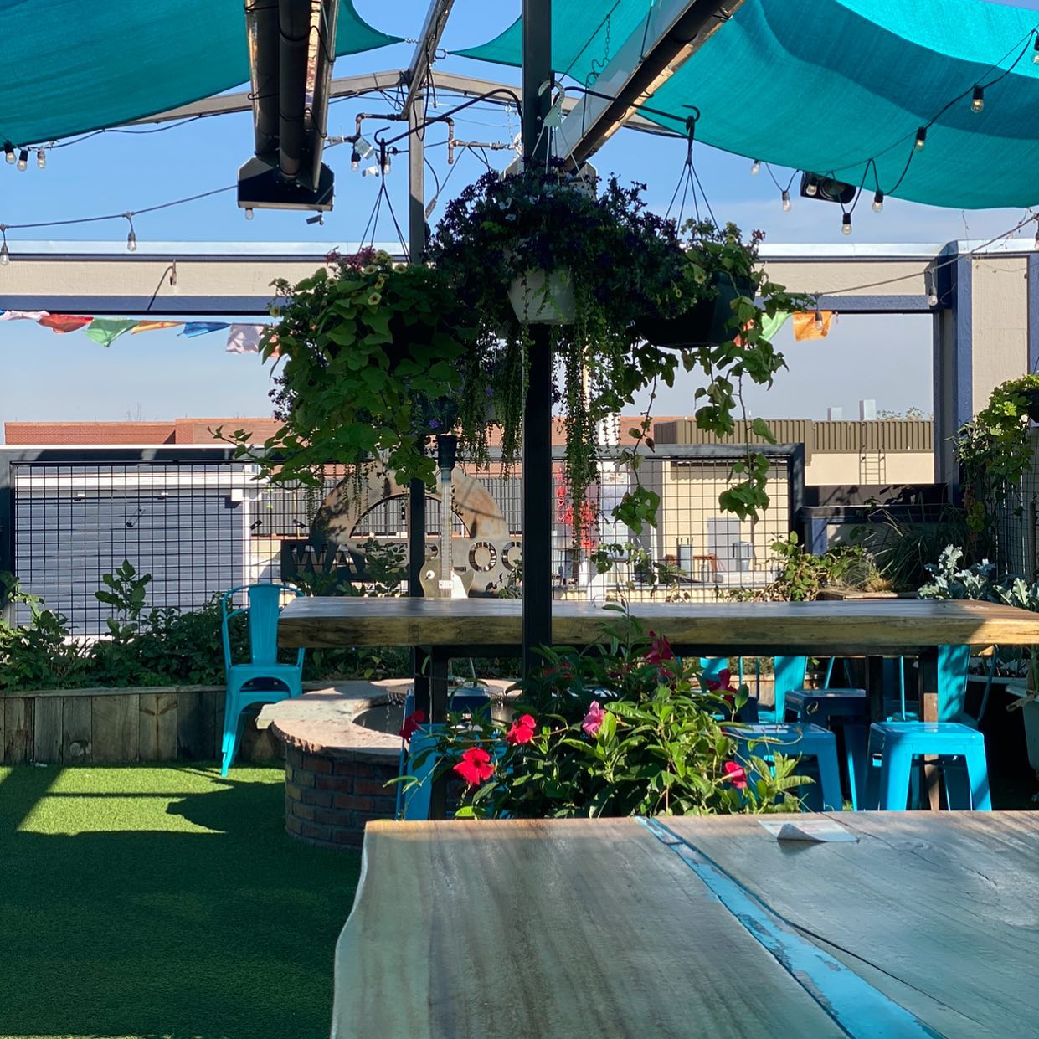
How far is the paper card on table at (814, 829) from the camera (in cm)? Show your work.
Edge pixels: (759, 821), (857, 839)
Physical size ≈ 14.6 cm
Size in the image = sqrt((857 - 759)^2 + (839 - 821)^2) = 100 px
Focal length ≈ 1230 px
Depth = focal length * physical size / size in the image = 1230 * 14.6 / 100 = 179.6 cm
